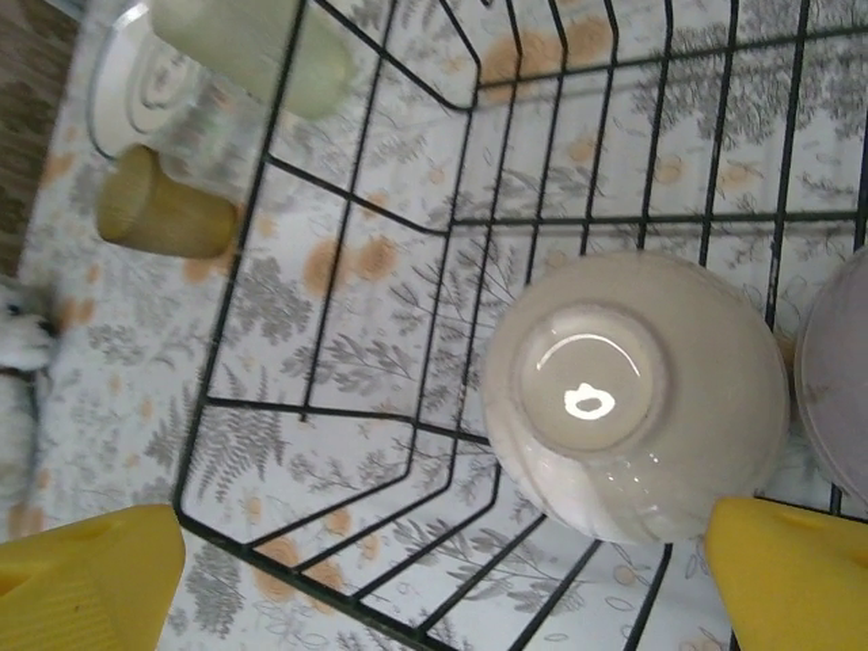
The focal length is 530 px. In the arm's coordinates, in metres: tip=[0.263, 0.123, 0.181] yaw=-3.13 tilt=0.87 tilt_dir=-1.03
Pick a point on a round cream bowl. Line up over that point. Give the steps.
Round cream bowl: pixel (638, 393)
Spot straight below the gripper: (588, 502)
Gap right in the picture ≈ 0.021 m
Gap up in the picture ≈ 0.031 m
Picture right, in the arm's axes = (cos(yaw), sin(yaw)) = (cos(-3.13), sin(-3.13)) = (-1.000, -0.012)
Picture up, in the arm's axes = (-sin(yaw), cos(yaw)) = (0.012, -1.000)
Move = gap right × picture right + gap up × picture up = 0.021 × (-1.000, -0.012) + 0.031 × (0.012, -1.000) = (-0.021, -0.031) m
New position = tip + move = (0.263, 0.123) + (-0.021, -0.031) = (0.242, 0.092) m
Length of the move = √((-0.021)² + (-0.031)²) = 0.037 m
Already lined up (within 0.02 m)? 0.037 ≥ 0.02, so no
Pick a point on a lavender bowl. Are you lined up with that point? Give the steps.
Lavender bowl: pixel (833, 339)
Spot straight below the gripper: (588, 502)
Gap right in the picture ≈ 0.073 m
Gap up in the picture ≈ 0.044 m
Picture right, in the arm's axes = (cos(yaw), sin(yaw)) = (cos(-3.13), sin(-3.13)) = (-1.000, -0.012)
Picture up, in the arm's axes = (-sin(yaw), cos(yaw)) = (0.012, -1.000)
Move = gap right × picture right + gap up × picture up = 0.073 × (-1.000, -0.012) + 0.044 × (0.012, -1.000) = (-0.072, -0.045) m
New position = tip + move = (0.263, 0.123) + (-0.072, -0.045) = (0.191, 0.078) m
Length of the move = √((-0.072)² + (-0.045)²) = 0.085 m
Lined up (within 0.02 m)? 0.085 ≥ 0.02, so no
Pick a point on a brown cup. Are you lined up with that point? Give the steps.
Brown cup: pixel (152, 213)
Spot straight below the gripper: (588, 502)
Gap right in the picture ≈ -0.267 m
Gap up in the picture ≈ 0.177 m
Picture right, in the arm's axes = (cos(yaw), sin(yaw)) = (cos(-3.13), sin(-3.13)) = (-1.000, -0.012)
Picture up, in the arm's axes = (-sin(yaw), cos(yaw)) = (0.012, -1.000)
Move = gap right × picture right + gap up × picture up = -0.267 × (-1.000, -0.012) + 0.177 × (0.012, -1.000) = (0.269, -0.174) m
New position = tip + move = (0.263, 0.123) + (0.269, -0.174) = (0.532, -0.051) m
Length of the move = √(0.269² + (-0.174)²) = 0.320 m
Lined up (within 0.02 m)? 0.320 ≥ 0.02, so no
